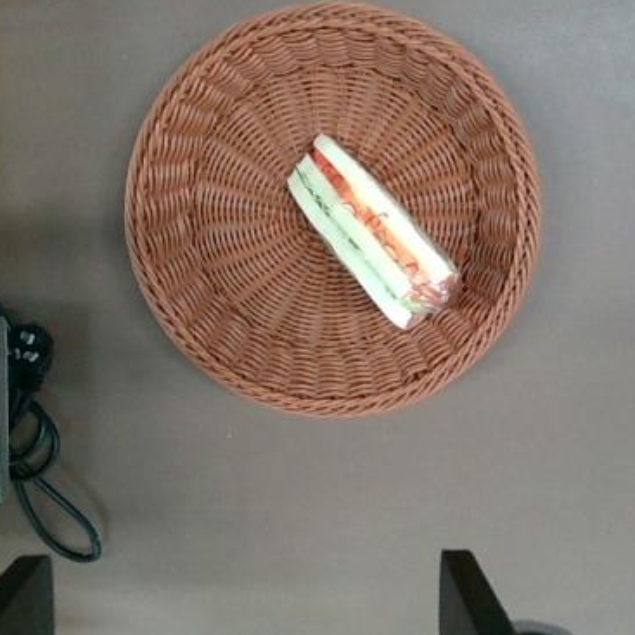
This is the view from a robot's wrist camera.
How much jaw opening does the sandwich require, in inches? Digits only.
2.1

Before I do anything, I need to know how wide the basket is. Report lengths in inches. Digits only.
11.4

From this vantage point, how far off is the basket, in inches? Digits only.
20.8

